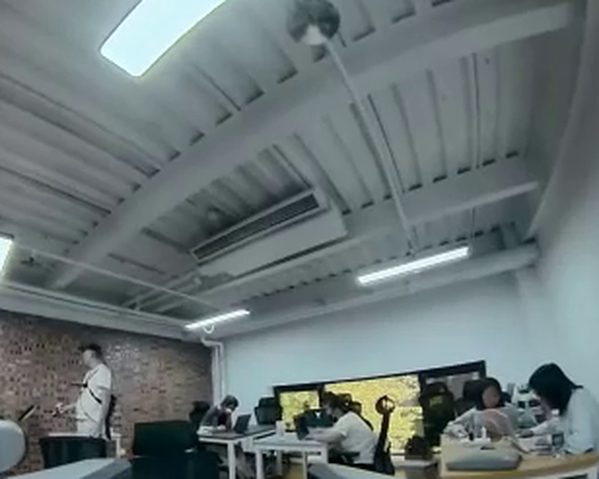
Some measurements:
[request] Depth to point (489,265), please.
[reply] 3.419 m
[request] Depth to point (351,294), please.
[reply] 4.205 m
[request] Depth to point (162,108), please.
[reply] 1.738 m
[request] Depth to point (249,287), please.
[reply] 4.605 m
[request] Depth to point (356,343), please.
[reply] 4.379 m
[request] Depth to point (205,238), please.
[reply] 3.153 m
